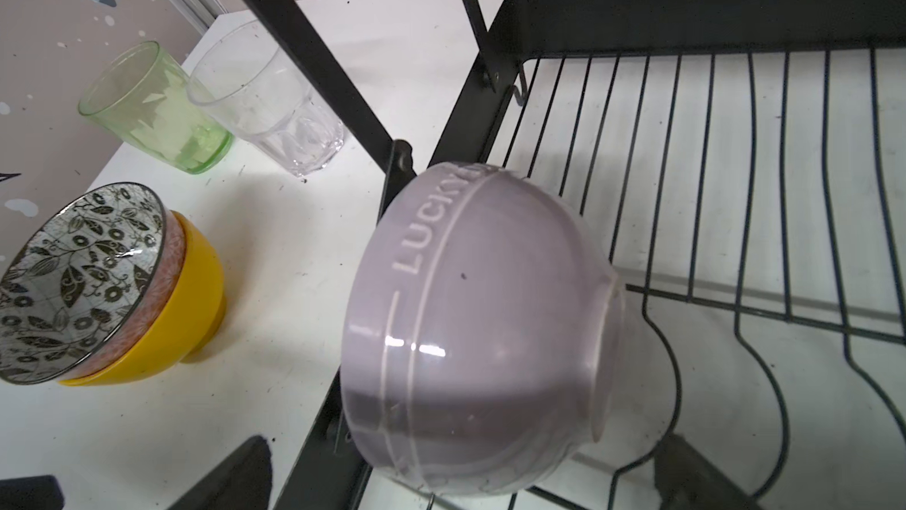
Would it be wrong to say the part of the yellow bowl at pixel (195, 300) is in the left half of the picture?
No.
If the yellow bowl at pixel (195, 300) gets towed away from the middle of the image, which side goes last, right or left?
Right.
